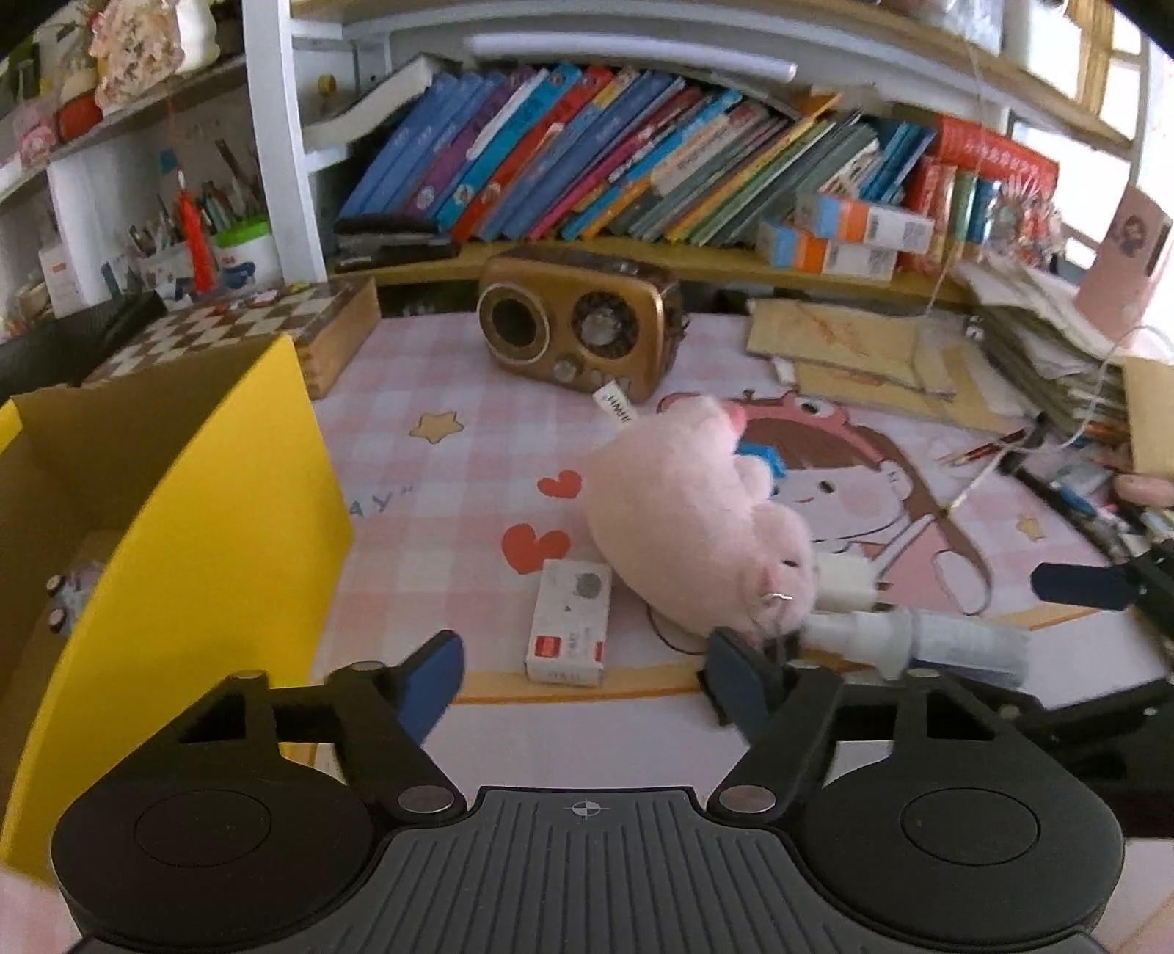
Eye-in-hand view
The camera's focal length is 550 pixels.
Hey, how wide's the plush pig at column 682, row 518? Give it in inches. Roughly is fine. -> Around 3 inches, I'd say.
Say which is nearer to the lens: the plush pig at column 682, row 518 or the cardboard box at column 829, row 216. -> Pretty sure it's the plush pig.
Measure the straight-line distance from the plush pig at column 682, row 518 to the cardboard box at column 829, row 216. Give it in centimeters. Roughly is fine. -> Around 41 centimeters.
